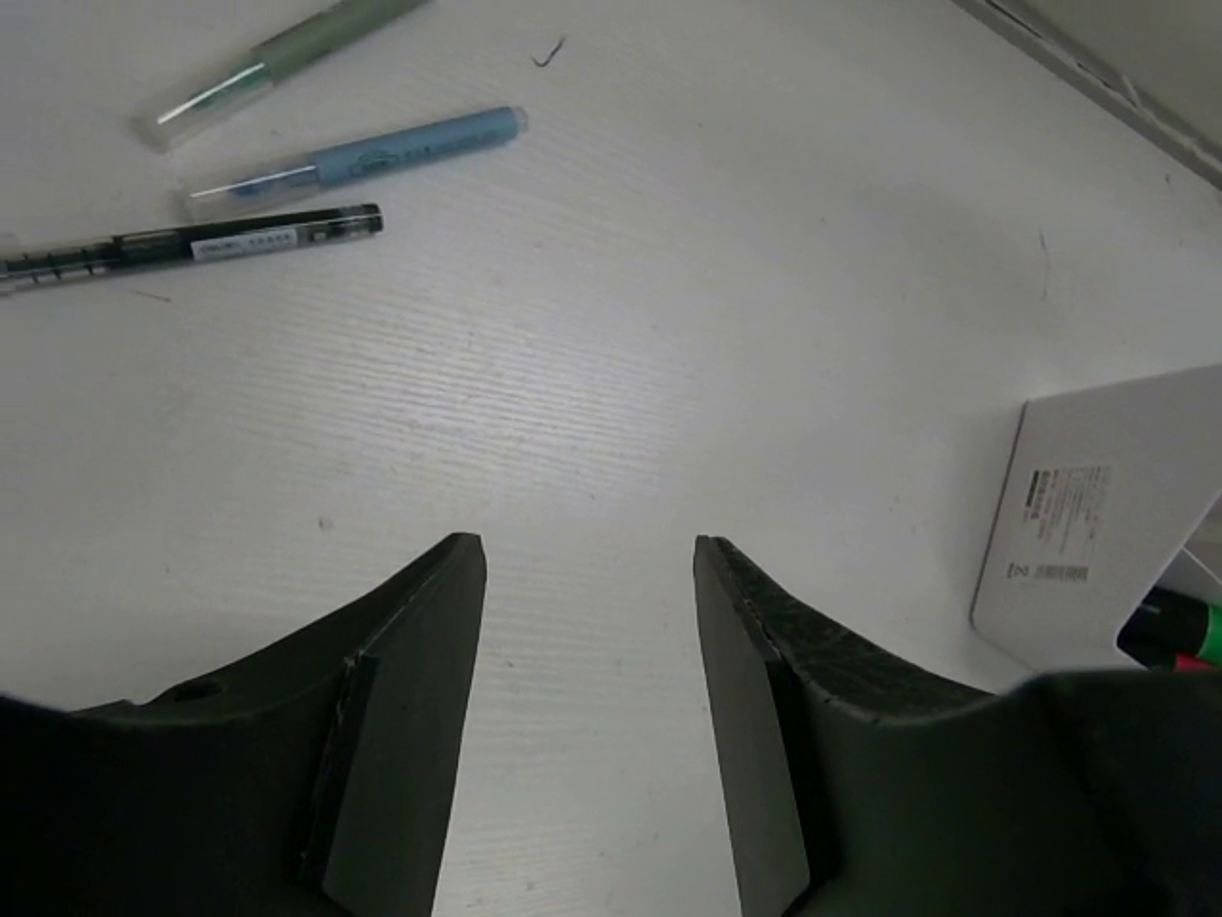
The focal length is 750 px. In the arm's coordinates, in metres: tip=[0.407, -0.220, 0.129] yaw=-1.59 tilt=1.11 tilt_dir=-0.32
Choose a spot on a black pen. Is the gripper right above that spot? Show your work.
Black pen: at (210, 245)
Where the gripper would land: (426, 560)
Gap right in the picture ≈ -0.069 m
Gap up in the picture ≈ 0.091 m
Picture right, in the arm's axes = (cos(yaw), sin(yaw)) = (cos(-1.59), sin(-1.59)) = (-0.019, -1.000)
Picture up, in the arm's axes = (-sin(yaw), cos(yaw)) = (1.000, -0.019)
Move = gap right · picture right + gap up · picture up = -0.069 · (-0.019, -1.000) + 0.091 · (1.000, -0.019) = (0.092, 0.067) m
Goal = tip + move = (0.407, -0.220) + (0.092, 0.067) = (0.499, -0.153) m
Length of the move = √(0.092² + 0.067²) = 0.114 m
Lined up (within 0.02 m)? 0.114 ≥ 0.02, so no
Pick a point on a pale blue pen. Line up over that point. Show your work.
Pale blue pen: at (375, 153)
Where the gripper would land: (426, 560)
Gap right in the picture ≈ -0.024 m
Gap up in the picture ≈ 0.132 m
Picture right, in the arm's axes = (cos(yaw), sin(yaw)) = (cos(-1.59), sin(-1.59)) = (-0.019, -1.000)
Picture up, in the arm's axes = (-sin(yaw), cos(yaw)) = (1.000, -0.019)
Move = gap right · picture right + gap up · picture up = -0.024 · (-0.019, -1.000) + 0.132 · (1.000, -0.019) = (0.132, 0.021) m
Goal = tip + move = (0.407, -0.220) + (0.132, 0.021) = (0.539, -0.199) m
Length of the move = √(0.132² + 0.021²) = 0.134 m
Lined up before moving (within 0.02 m)? 0.134 ≥ 0.02, so no
